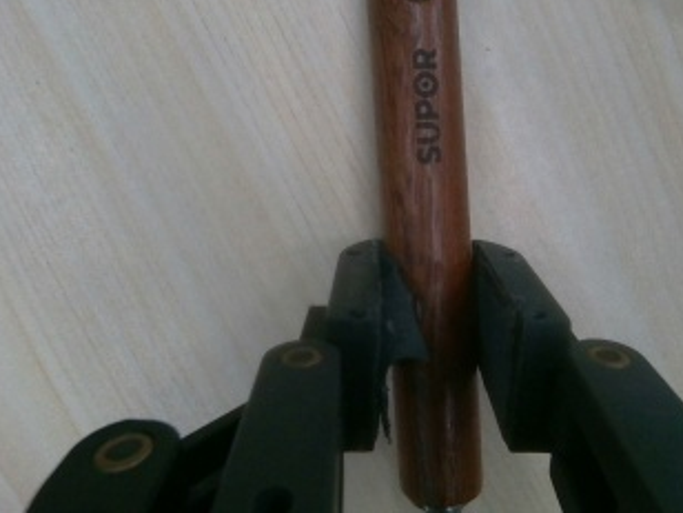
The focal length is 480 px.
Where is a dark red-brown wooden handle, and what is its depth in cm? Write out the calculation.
Location: (411, 5)
Opposite edges: (385, 245), (470, 240)
Span in pixels = sqrt((470 - 385)^2 + (245 - 240)^2) = 85 px
Physical span: about 1.5 cm
Distance from the camera = focal length * physical span / span in pixels = 480 * 1.5 / 85 = 8.5 cm
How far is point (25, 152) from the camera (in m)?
0.110
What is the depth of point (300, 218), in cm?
11.3
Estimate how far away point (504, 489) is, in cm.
12.0
